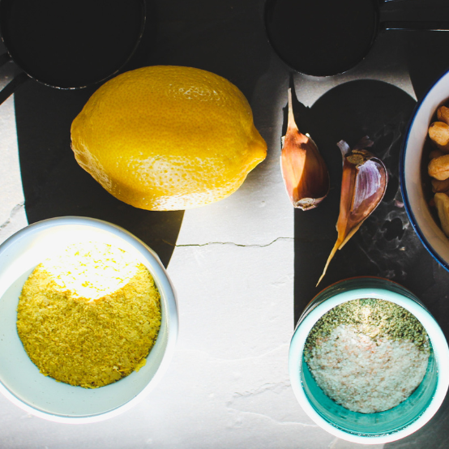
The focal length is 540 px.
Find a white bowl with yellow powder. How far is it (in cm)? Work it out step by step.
Position in the image: (13, 348)
Edge pixels: (62, 218), (74, 422)
Size in the image = sqrt((74 - 62)^2 + (422 - 218)^2) = 204 px
Physical size: about 9.8 cm
Distance = focal length * physical size / size in the image = 540 * 9.8 / 204 = 25.9 cm
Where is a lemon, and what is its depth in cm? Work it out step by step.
Position in the image: (168, 137)
Edge pixels: (70, 134), (263, 142)
Size in the image = sqrt((263 - 70)^2 + (142 - 134)^2) = 193 px
Physical size: about 8.4 cm
Distance = focal length * physical size / size in the image = 540 * 8.4 / 193 = 23.5 cm
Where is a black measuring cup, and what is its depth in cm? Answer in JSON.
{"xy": [351, 10], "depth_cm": 28.0}
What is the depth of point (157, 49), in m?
0.291
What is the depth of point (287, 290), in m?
0.296
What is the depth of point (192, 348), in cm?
29.8
